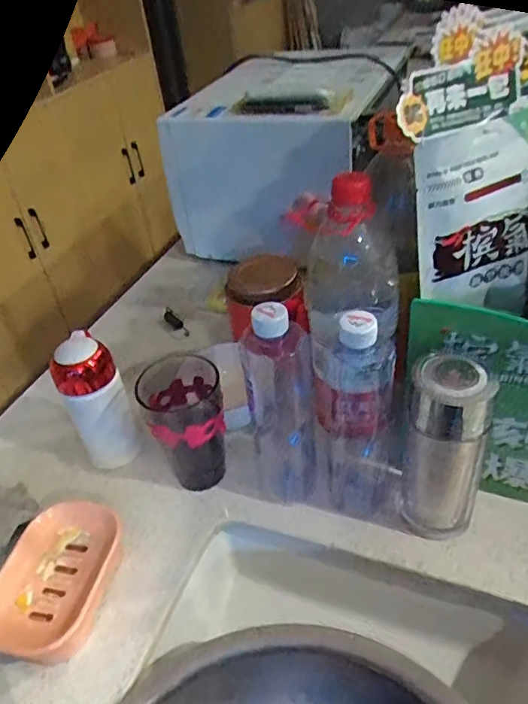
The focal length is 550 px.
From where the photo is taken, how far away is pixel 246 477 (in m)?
0.630

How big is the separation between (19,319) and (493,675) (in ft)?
5.788

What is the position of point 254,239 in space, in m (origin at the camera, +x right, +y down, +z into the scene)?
(-0.017, -0.199, 0.982)

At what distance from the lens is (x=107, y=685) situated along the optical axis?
18.66 inches

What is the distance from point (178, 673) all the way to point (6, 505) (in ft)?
0.917

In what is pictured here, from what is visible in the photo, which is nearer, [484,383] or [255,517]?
[484,383]

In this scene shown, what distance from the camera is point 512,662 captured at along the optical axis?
0.520m

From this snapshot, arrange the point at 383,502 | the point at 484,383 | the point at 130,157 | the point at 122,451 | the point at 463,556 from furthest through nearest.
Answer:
the point at 130,157, the point at 122,451, the point at 383,502, the point at 463,556, the point at 484,383

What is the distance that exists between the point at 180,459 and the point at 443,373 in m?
0.302

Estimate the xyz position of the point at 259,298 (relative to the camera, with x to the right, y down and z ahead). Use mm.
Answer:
(-5, -65, 672)

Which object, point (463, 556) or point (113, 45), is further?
point (113, 45)

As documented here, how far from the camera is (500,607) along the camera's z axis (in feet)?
1.662

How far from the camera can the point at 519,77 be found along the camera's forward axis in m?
0.458

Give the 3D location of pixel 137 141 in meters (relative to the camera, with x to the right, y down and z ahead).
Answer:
(-0.487, -0.808, 2.129)

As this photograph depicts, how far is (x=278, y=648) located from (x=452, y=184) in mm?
421

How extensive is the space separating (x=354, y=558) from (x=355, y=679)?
0.107 m

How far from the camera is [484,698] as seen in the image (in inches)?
21.46

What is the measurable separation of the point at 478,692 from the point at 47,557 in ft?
1.465

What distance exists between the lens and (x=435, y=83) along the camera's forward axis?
43.8cm

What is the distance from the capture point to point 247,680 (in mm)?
519

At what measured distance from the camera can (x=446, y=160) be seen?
0.430 m

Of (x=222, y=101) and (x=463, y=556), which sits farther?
(x=222, y=101)

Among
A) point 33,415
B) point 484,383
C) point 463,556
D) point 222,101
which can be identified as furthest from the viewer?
point 222,101
